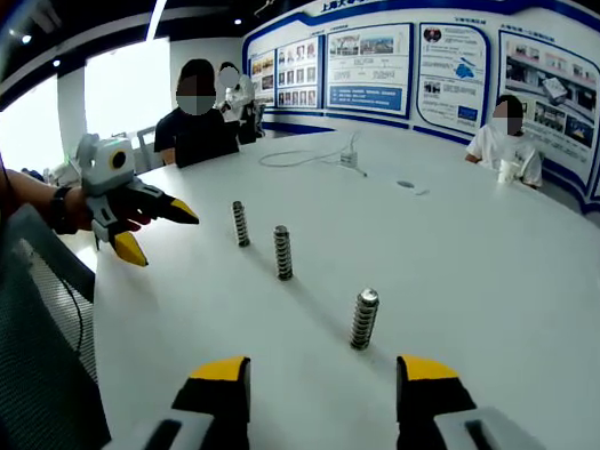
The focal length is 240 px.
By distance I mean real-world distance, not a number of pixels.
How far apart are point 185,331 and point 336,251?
0.19 meters

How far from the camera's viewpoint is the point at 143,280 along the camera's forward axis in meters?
0.24

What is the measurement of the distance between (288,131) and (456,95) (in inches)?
102.54

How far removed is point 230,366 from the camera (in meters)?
0.09

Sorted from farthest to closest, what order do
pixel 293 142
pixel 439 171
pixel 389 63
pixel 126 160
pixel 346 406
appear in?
1. pixel 389 63
2. pixel 293 142
3. pixel 439 171
4. pixel 126 160
5. pixel 346 406

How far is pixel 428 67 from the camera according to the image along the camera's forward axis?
161.1cm

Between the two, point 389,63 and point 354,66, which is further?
point 354,66

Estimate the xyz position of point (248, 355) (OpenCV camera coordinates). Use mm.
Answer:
(-43, 101, 167)

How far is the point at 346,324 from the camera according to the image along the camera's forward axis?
190mm

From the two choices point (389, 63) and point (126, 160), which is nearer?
point (126, 160)

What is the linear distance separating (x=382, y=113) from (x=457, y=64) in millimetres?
990

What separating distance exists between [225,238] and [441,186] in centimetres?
48.0

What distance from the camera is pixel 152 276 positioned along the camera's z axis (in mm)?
251

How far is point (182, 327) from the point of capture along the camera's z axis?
18.9 centimetres

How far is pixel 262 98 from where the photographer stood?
3.90 metres

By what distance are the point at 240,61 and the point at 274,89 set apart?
147.4cm

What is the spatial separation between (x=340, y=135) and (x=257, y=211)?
85.8 centimetres

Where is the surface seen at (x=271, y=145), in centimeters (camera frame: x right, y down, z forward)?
(-11.1, -30.1, 87.5)

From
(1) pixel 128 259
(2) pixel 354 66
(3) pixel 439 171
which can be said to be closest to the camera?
(1) pixel 128 259

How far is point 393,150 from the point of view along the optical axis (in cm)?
82.1

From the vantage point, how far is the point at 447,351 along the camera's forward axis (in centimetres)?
15.2

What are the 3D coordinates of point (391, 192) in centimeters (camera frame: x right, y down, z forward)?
(17.9, -6.7, 44.9)

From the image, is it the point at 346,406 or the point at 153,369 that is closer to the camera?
the point at 346,406
